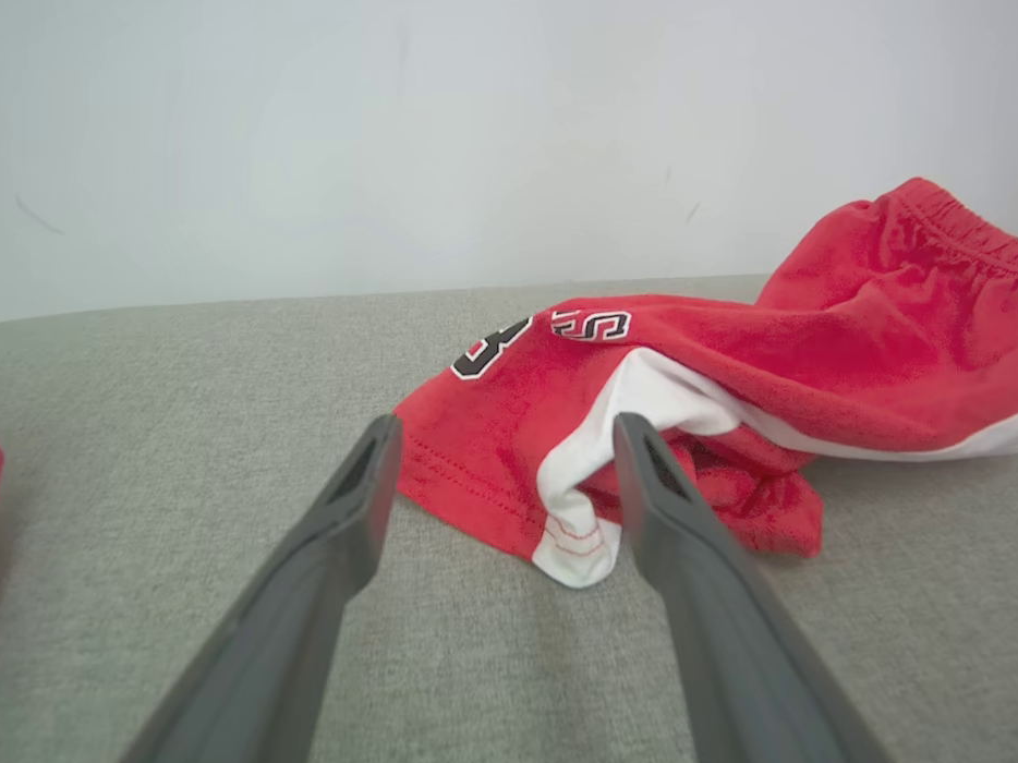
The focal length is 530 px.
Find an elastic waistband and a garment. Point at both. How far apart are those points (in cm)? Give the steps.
Elastic waistband: pixel (983, 241), depth ≈ 20.8 cm
Garment: pixel (891, 358), depth ≈ 18.1 cm
Difference in the image plane ≈ 8.2 cm
Depth difference = 20.8 - 18.1 = 2.7 cm
Distance = √(difference in the image plane² + depth difference²) = √(8.2² + 2.7²) = 8.6 cm
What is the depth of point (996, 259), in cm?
20.3
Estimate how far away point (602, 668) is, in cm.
13.6
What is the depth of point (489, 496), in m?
0.167
